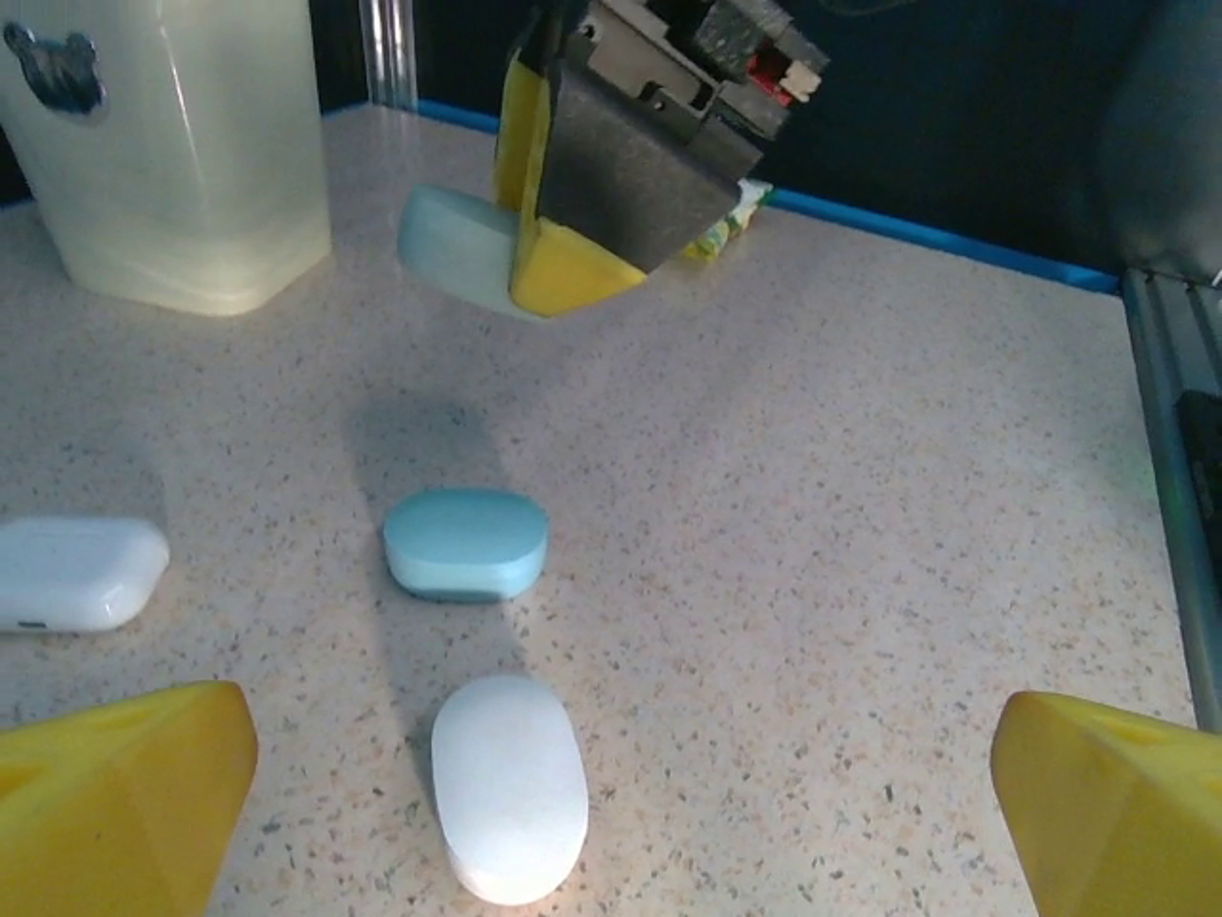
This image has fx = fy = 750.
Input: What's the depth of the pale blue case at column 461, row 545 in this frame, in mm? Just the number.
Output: 262
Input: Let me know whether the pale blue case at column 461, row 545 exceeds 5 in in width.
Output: no
